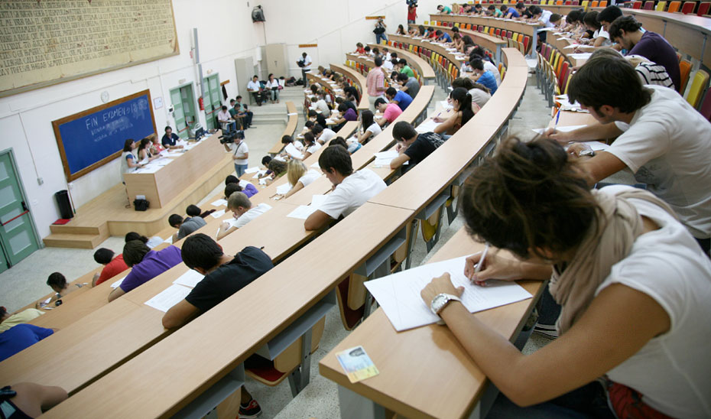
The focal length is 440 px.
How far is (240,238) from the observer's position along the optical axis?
9.96 ft

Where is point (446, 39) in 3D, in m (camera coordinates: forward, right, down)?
(13.00, 2.67, -4.97)

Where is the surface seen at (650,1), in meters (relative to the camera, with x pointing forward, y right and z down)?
(7.64, 5.07, -3.56)

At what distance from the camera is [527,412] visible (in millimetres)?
1293

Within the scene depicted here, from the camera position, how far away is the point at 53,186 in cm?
846

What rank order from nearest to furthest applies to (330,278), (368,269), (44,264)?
(330,278), (368,269), (44,264)

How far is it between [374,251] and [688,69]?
3.41m

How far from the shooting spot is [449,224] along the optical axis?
3885 mm

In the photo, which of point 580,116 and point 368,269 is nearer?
point 368,269

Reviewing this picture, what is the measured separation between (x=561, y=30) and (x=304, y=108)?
9.19m

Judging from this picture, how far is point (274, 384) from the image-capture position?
206 centimetres

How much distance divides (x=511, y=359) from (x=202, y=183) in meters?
10.3

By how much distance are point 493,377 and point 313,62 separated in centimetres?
2011

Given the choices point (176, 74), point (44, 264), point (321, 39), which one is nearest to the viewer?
point (44, 264)

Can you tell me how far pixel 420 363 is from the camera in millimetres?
1286

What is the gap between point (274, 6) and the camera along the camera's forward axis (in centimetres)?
1886

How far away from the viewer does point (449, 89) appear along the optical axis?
7789 mm

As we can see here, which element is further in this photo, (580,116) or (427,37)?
(427,37)

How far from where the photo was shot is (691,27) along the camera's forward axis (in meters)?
4.24

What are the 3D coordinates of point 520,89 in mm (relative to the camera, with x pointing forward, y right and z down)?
(5098, 1888, -1371)

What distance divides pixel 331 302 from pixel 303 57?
1847cm

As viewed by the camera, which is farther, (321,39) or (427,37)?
(321,39)

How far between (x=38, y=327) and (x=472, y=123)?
3.89 metres
